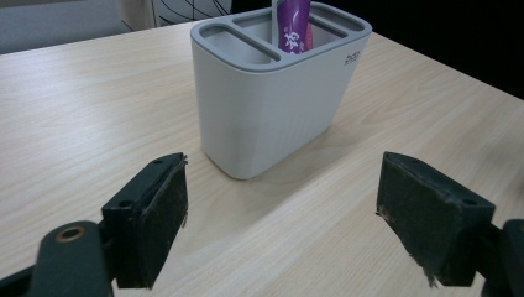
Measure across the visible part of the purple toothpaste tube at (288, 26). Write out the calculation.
Real span ≈ 2.3 cm
Edges: (278, 26), (307, 26)
Span in pixels = 307 − 278 = 29 px
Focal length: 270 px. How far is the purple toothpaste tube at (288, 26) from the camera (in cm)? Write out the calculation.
Distance from the camera = focal length × real span / span in pixels = 270 × 2.3 / 29 = 21.4 cm
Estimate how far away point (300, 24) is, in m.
0.215
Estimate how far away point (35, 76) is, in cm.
30.7
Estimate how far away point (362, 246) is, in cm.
20.9
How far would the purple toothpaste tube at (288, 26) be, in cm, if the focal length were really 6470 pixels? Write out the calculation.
Distance from the camera = focal length × real span / span in pixels = 6470 × 2.3 / 29 = 513.1 cm
